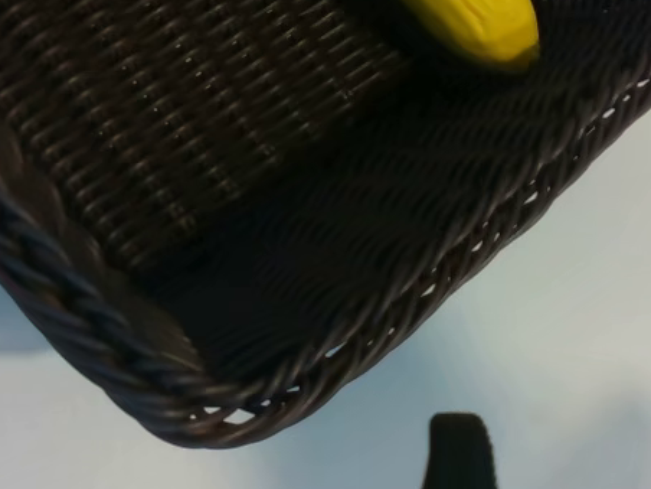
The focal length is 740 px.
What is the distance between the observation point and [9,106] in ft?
0.787

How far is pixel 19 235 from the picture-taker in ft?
0.565

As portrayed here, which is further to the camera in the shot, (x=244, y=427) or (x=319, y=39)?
(x=319, y=39)

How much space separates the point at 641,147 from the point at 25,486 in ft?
1.005

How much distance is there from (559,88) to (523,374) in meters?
0.127

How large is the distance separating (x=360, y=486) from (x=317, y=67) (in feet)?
0.526

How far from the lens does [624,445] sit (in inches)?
13.40

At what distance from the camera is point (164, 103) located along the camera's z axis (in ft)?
0.860

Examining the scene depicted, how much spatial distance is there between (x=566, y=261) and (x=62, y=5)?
0.233 meters

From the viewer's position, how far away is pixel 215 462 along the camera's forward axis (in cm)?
26.3

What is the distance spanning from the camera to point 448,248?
8.49 inches

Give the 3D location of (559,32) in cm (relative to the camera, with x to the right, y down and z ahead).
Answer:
(9.6, -8.7, 30.3)

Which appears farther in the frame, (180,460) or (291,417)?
(180,460)

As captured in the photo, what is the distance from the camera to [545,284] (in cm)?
33.2

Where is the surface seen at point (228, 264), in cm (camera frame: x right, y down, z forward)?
(-3.3, 0.7, 25.9)

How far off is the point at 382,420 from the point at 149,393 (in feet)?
0.447

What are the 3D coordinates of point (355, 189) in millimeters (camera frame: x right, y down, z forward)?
(11, -20, 266)

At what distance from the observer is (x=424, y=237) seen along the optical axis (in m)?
0.221

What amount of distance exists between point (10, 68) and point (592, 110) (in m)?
0.188

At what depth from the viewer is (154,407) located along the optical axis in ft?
0.574

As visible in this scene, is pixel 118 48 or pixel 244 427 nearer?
pixel 244 427
